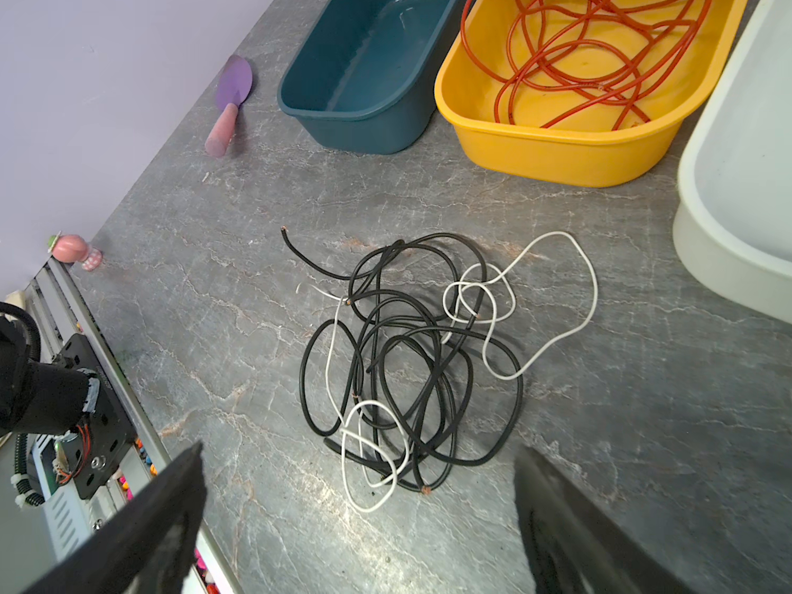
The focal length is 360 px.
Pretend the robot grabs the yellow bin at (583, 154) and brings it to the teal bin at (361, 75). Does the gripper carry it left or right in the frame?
left
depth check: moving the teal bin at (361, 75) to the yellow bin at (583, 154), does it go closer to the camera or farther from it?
closer
